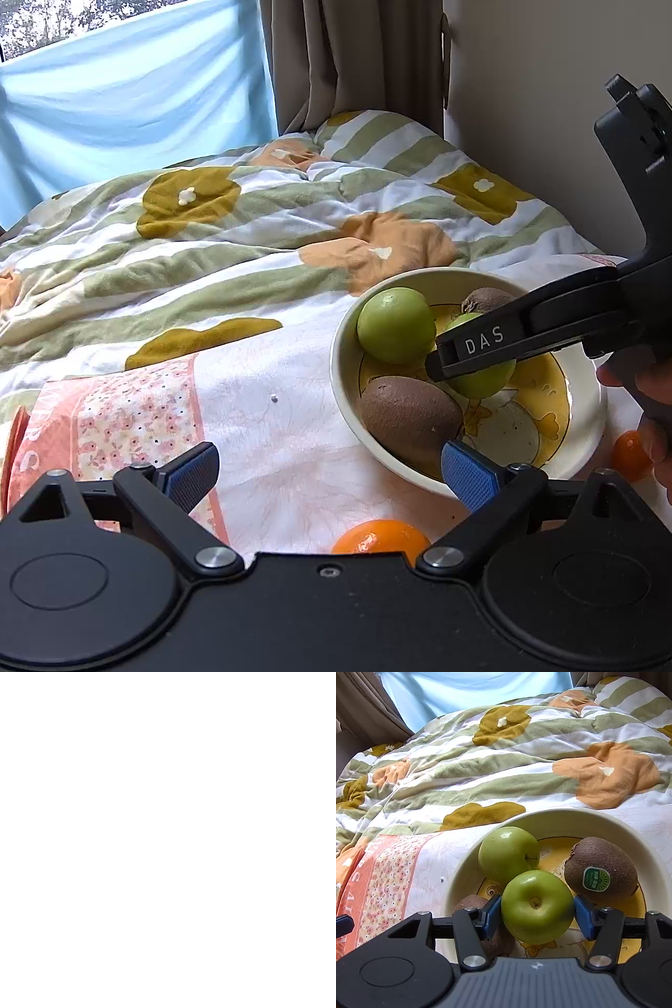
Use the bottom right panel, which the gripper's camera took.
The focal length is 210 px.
Prompt: What does the sticker at column 602, row 870 measure across? Round it.
Response: 2 cm

Prompt: How far does the camera sit from the cream bowl at column 657, row 855? Round it.
Response: 16 cm

Prompt: Distance of the sticker at column 602, row 870 from the lens? Round it.
Response: 15 cm

